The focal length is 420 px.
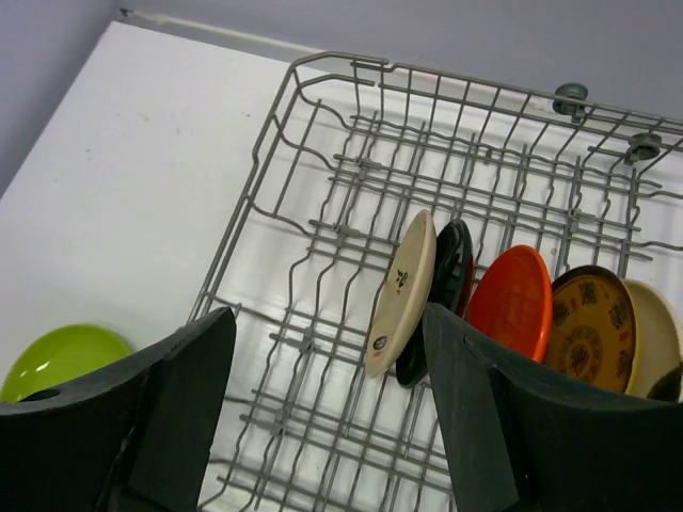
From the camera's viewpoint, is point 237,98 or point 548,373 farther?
point 237,98

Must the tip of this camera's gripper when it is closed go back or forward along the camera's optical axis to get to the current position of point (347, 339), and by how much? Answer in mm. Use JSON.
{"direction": "forward", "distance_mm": 276}

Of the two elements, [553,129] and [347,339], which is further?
[553,129]

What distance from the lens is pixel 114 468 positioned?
0.072 meters

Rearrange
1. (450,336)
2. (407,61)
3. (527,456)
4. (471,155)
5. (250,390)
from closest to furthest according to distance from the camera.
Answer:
(527,456) → (450,336) → (250,390) → (471,155) → (407,61)

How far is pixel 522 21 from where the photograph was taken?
40.7cm

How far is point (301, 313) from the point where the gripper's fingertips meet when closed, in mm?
289

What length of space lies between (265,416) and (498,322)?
0.236 meters

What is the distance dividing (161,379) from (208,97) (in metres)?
0.520

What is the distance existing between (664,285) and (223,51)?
0.582 m

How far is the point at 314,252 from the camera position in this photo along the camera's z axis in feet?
1.488

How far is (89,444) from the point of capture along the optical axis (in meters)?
0.065

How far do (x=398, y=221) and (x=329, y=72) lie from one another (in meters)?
0.223

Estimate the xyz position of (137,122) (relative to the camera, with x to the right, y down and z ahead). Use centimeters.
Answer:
(-26.4, -17.5, 53.4)

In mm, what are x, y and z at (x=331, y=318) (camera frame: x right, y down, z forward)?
(-13, 61, 433)

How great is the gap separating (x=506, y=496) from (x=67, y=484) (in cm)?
7.2

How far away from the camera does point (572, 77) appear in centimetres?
44.1

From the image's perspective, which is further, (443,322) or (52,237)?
(52,237)

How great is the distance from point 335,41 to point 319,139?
132mm

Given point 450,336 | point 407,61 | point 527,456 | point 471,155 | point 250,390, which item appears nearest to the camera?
point 527,456

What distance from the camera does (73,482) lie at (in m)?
0.063

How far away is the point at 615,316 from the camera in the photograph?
1.015 feet

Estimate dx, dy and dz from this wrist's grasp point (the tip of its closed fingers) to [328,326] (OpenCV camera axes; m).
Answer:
(-0.011, 0.050, 0.281)

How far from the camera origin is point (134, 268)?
1.552 ft

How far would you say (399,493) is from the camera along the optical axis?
1.242ft

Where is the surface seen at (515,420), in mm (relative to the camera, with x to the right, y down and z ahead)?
(29, 27, 70)

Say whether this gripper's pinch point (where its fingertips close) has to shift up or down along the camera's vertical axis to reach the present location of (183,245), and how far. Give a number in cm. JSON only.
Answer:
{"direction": "up", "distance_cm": 3.4}
